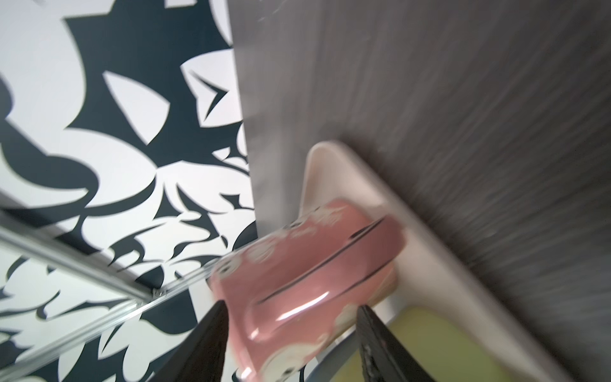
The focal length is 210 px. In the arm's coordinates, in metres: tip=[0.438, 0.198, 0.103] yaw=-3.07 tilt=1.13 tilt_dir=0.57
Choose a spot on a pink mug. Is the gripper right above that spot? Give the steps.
Pink mug: at (293, 284)
Going straight down, the gripper lands at: (369, 268)
Gap right in the image ≈ -0.014 m
Gap up in the image ≈ -0.011 m
Image right, in the arm's axes = (cos(yaw), sin(yaw)) = (cos(-3.07), sin(-3.07)) = (-0.997, -0.072)
Image up, in the arm's axes = (-sin(yaw), cos(yaw)) = (0.072, -0.997)
Move = gap right × image right + gap up × image up = -0.014 × (-0.997, -0.072) + (-0.011) × (0.072, -0.997) = (0.013, 0.012) m
Goal = tip + move = (0.438, 0.198) + (0.013, 0.012) = (0.451, 0.210) m
Distance to move = √(0.013² + 0.012²) = 0.018 m
Lined up (within 0.02 m)? 0.018 < 0.02, so yes
